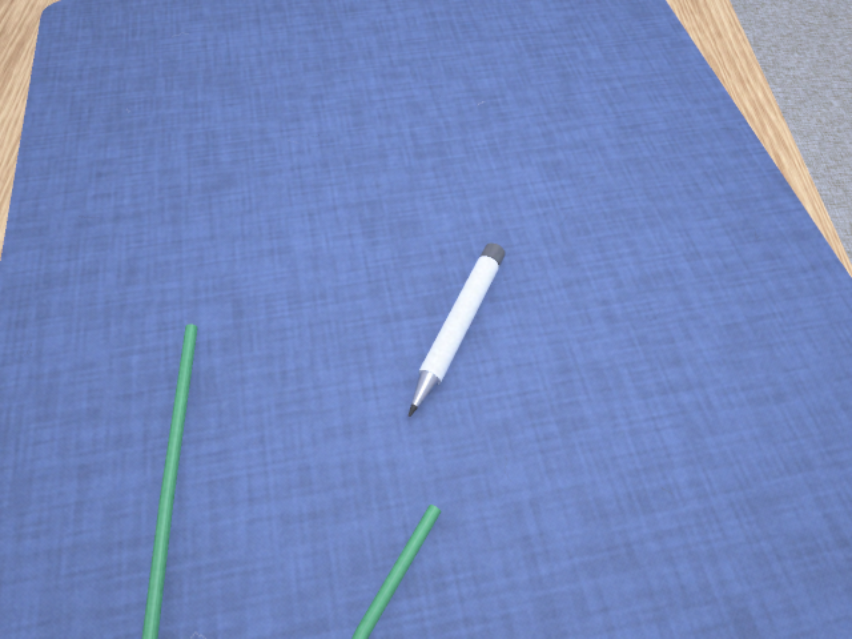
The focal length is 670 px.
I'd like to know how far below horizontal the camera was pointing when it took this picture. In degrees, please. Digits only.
58
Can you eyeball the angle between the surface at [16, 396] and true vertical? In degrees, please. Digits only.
90
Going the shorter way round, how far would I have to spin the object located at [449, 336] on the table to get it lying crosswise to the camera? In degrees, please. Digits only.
65
